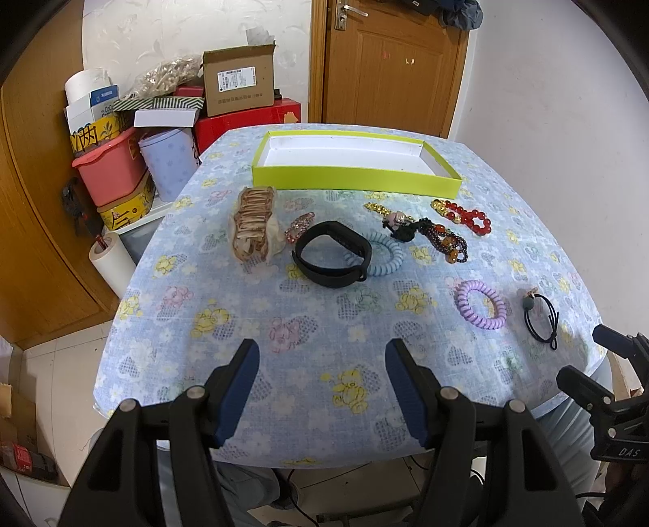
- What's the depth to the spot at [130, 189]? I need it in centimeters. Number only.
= 62.1
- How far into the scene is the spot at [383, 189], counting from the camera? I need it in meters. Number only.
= 0.296
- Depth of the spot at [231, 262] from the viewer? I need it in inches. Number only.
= 8.4
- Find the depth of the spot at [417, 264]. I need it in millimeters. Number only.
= 219
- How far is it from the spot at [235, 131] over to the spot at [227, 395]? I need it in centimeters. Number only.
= 56.1
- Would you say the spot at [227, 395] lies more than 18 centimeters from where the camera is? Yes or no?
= no
